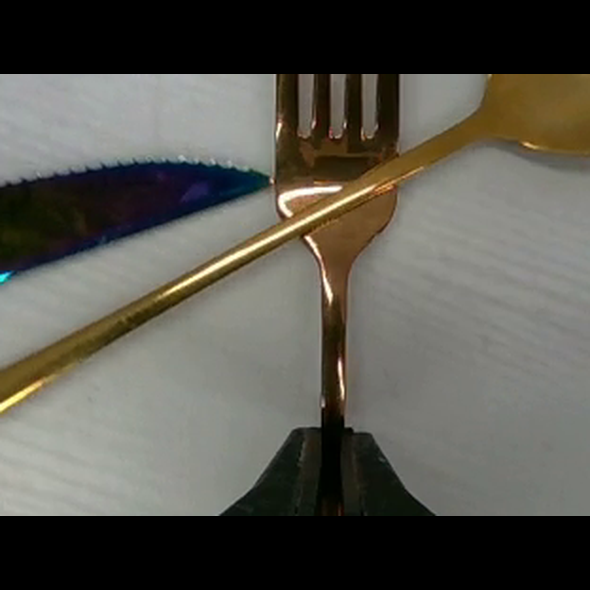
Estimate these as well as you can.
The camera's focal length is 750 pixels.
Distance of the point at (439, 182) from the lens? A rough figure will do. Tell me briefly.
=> Roughly 0.15 m from the viewpoint.
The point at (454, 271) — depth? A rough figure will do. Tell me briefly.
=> Close to 0.15 m.
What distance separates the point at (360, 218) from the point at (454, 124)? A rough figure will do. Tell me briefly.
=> 0.03 m
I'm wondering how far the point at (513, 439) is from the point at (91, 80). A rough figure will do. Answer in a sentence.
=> I'd say 0.11 m.
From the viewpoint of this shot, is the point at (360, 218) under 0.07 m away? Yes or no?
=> no
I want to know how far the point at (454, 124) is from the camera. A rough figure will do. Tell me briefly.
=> 0.15 m from the camera.
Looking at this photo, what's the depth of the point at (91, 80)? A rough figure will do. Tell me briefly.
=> About 0.14 m.
